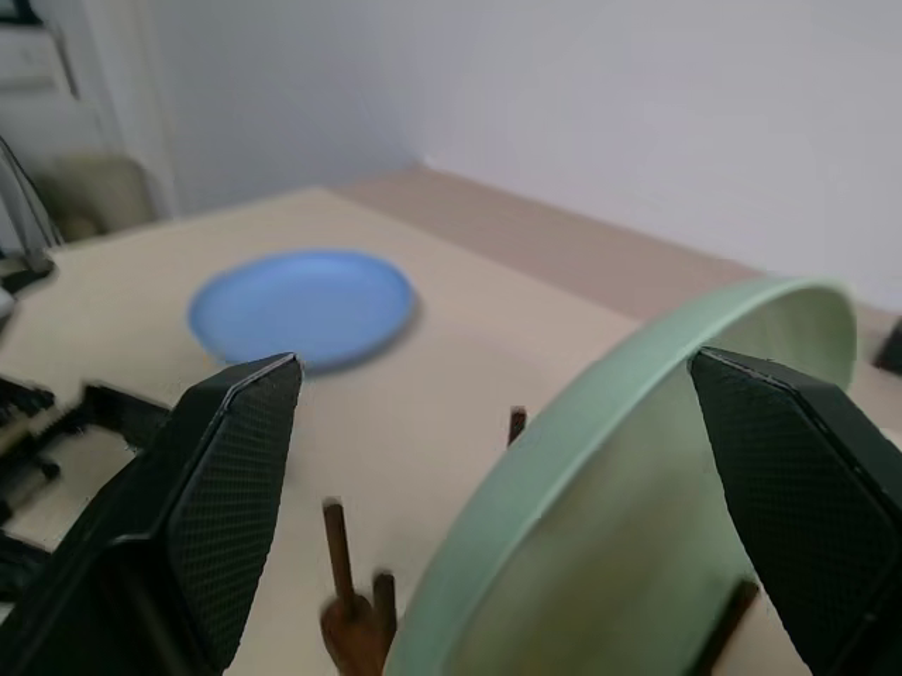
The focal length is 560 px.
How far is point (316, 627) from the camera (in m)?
0.26
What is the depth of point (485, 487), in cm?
9.5
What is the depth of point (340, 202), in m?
0.77
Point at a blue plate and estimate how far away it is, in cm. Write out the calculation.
Pixel: (248, 313)
Endpoints: (189, 311), (412, 311)
Apparent size = 412 - 189 = 223 px
True size ≈ 18.7 cm
Distance from the camera = focal length · true size / apparent size = 560 · 18.7 / 223 = 47.0 cm
